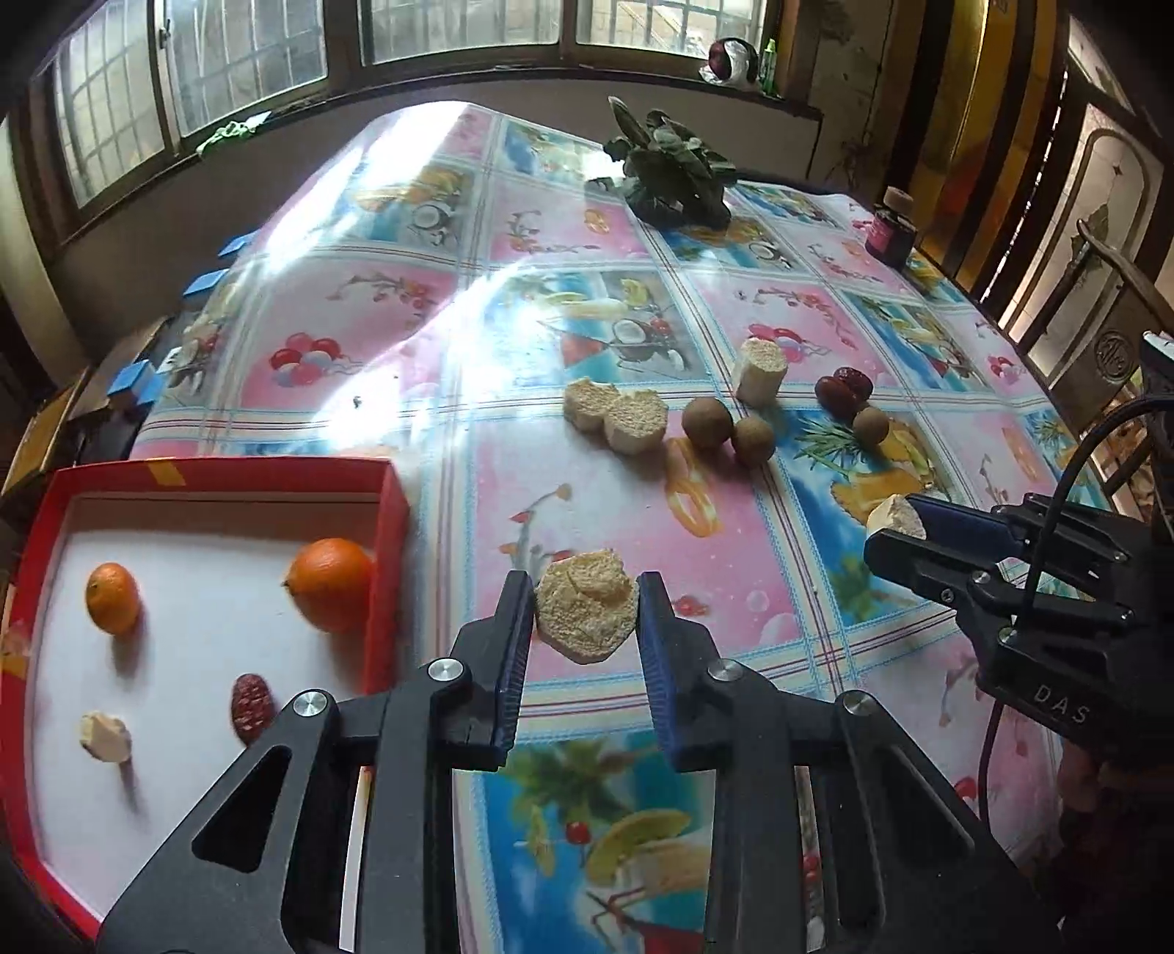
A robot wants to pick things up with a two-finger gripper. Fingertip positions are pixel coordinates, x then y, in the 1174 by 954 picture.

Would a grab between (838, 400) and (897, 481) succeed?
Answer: No

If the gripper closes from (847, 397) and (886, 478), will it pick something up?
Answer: No

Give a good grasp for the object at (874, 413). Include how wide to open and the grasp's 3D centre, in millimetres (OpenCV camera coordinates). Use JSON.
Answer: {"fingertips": [[826, 434], [903, 440]], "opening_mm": 61, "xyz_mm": [163, -24, 219]}

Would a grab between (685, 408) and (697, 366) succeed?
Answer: No

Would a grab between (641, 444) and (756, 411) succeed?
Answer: No

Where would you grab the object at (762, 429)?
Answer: [[718, 487], [729, 402]]

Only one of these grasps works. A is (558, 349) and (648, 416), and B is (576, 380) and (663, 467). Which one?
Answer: B

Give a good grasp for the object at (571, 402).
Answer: [[553, 430], [614, 382]]

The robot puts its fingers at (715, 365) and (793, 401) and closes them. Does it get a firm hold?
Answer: Yes

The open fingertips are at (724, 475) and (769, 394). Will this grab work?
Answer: No

